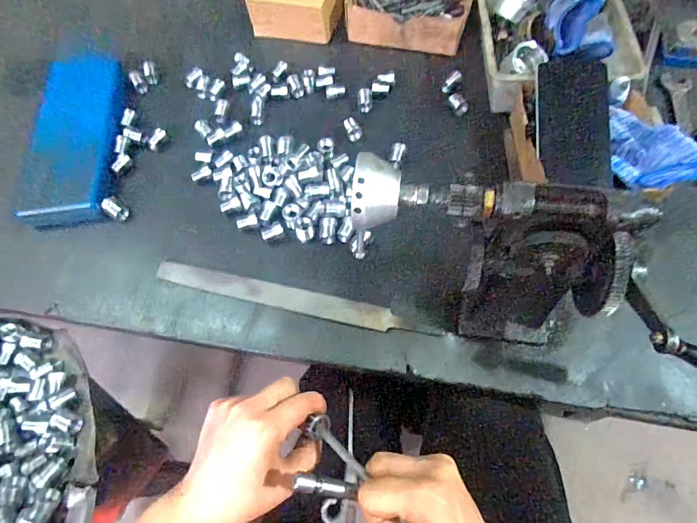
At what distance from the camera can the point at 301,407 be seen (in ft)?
1.016

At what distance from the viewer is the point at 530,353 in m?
0.403

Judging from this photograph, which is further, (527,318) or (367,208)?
(527,318)

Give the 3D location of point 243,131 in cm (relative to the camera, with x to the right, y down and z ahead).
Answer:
(-13.2, -16.4, 53.0)

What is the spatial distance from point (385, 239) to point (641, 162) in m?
0.282

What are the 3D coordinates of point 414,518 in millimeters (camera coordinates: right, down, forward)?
(38, 150, 245)

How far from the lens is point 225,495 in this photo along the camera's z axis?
27.7 cm

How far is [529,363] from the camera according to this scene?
402 mm

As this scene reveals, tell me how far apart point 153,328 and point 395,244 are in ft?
0.867

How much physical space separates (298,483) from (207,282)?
24.5 centimetres

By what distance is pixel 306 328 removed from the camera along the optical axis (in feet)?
1.393

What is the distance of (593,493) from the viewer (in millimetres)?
919

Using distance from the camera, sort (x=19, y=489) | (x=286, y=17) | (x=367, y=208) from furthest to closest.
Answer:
(x=286, y=17) → (x=19, y=489) → (x=367, y=208)

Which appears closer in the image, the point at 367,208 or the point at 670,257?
the point at 367,208

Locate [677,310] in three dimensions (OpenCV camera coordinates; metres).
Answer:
(0.333, 0.049, 0.426)

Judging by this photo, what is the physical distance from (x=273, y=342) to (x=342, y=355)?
71mm

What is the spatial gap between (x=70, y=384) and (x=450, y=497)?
406mm

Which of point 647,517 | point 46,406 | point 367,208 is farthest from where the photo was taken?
point 647,517

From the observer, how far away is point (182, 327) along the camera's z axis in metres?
0.430

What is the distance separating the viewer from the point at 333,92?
0.564 m

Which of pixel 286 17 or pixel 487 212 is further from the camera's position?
pixel 286 17

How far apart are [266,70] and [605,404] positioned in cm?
56.6

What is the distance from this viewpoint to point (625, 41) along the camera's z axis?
498 millimetres
